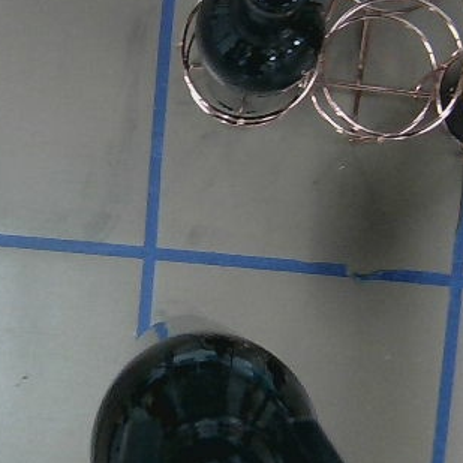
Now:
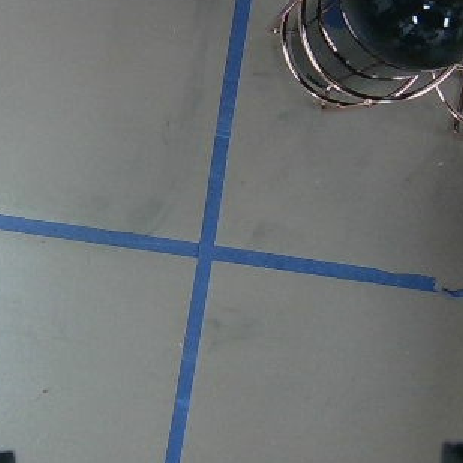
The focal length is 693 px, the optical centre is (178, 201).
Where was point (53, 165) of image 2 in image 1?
[19, 189]
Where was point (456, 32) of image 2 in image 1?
[283, 60]
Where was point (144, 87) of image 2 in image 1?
[89, 120]
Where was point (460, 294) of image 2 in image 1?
[369, 278]
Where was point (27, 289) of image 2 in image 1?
[4, 293]
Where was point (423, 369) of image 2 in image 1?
[342, 344]
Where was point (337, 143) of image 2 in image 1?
[253, 155]
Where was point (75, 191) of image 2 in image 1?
[38, 209]
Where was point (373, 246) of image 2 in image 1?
[290, 241]
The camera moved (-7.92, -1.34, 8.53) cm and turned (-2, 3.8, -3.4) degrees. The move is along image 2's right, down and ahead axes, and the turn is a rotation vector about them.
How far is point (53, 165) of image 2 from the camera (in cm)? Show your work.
Match in image 1: (19, 189)
Lens distortion: small
With the camera's turn undone = (19, 189) rotated by (2, -3.8, 3.4) degrees = (-29, 153)
Shift in x = -29 - 53 = -82 px
Pixels from centre = -29 - 178 = -207 px
Depth = (focal length * move right - pixels from centre * move ahead) / shift = (693 * (-7.92) - (-207) * 8.53) / (-82) = (-5488.56 - (-1765.71)) / (-82) = -3722.85 / (-82) = 45.4 cm
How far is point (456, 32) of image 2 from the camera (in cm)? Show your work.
Match in image 1: (283, 60)
Lens distortion: small
With the camera's turn undone = (283, 60) rotated by (2, -3.8, 3.4) degrees = (246, 41)
Shift in x = 246 - 456 = -210 px
Pixels from centre = 246 - 178 = 68 px
Depth = (focal length * move right - pixels from centre * move ahead) / shift = (693 * (-7.92) - 68 * 8.53) / (-210) = (-5488.56 - 580.04) / (-210) = -6068.6 / (-210) = 28.9 cm
